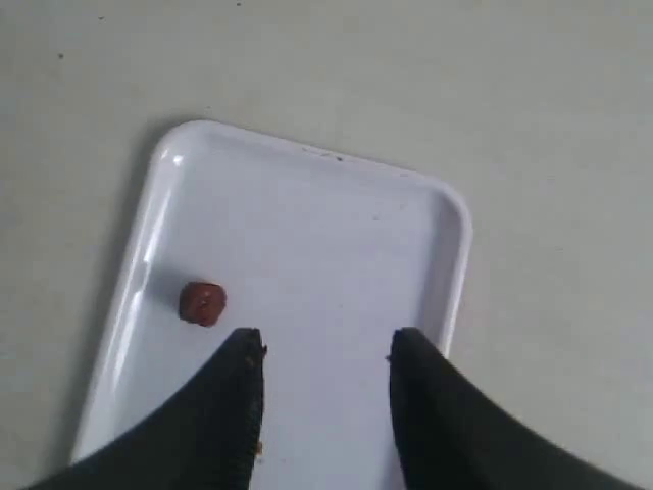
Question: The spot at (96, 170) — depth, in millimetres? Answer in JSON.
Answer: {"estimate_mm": 308}

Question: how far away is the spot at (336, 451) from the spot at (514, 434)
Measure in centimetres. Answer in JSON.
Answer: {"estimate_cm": 23.7}

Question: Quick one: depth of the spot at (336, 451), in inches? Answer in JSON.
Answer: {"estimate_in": 11.4}

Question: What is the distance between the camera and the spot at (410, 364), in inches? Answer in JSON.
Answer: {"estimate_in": 3.9}

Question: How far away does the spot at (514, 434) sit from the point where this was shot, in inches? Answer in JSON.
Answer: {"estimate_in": 2.9}

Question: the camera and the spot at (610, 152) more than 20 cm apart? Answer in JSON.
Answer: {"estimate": true}

